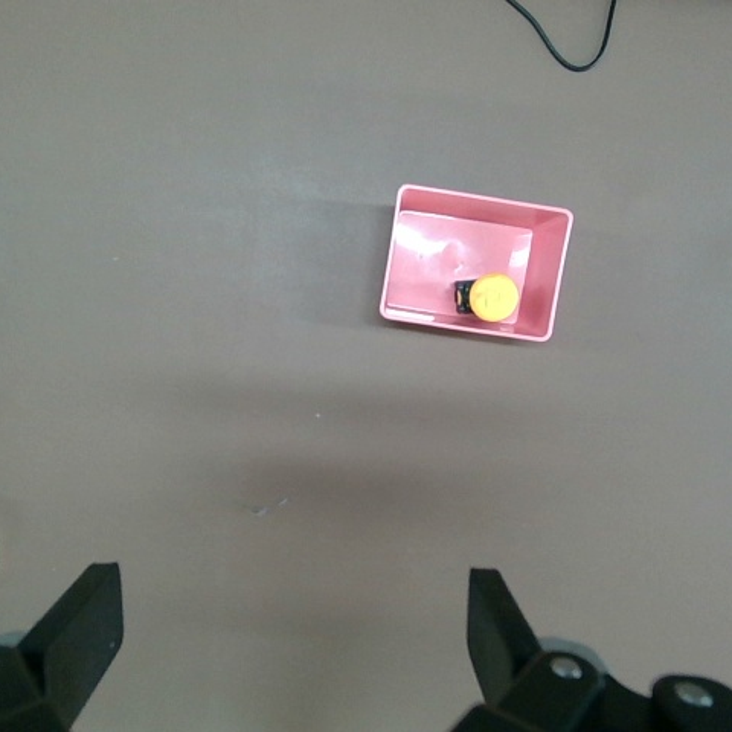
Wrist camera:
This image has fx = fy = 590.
**is the robot hand on the right or left of the yellow button in this shot?**
left

**Toward the pink bin @ [452, 235], how far does the yellow button @ [493, 298] need to go in each camera direction: left/right, up/down, forward/back?**
0.019 m to the left, 0.066 m up and 0.073 m forward

